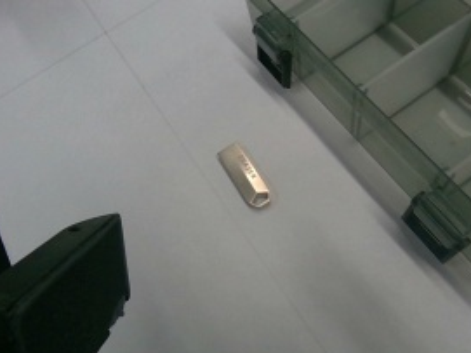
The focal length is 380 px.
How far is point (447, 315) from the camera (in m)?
0.16
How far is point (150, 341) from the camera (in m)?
0.17
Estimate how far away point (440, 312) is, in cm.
15.8
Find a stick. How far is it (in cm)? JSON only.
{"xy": [245, 176], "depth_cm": 18.7}
